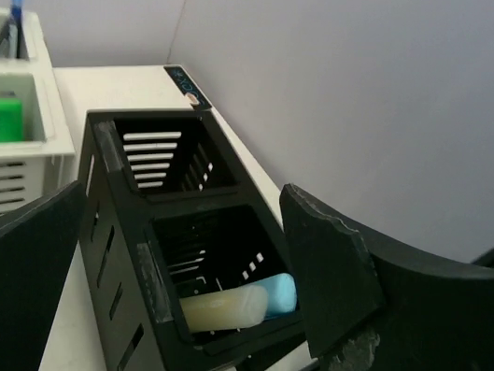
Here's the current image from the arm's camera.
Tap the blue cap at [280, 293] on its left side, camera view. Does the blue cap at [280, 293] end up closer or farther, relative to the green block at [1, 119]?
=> Farther.
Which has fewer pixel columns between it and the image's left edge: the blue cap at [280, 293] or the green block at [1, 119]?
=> The green block.
